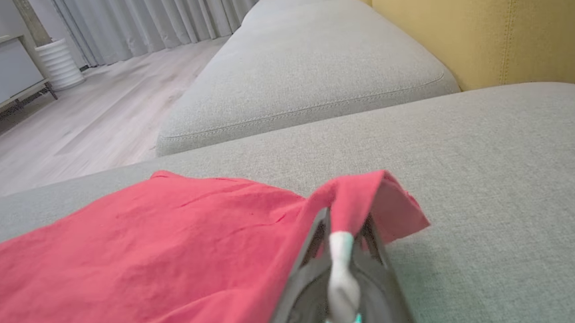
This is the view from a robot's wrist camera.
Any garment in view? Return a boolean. true
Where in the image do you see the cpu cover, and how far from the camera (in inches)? No cpu cover in view, so I can't say.
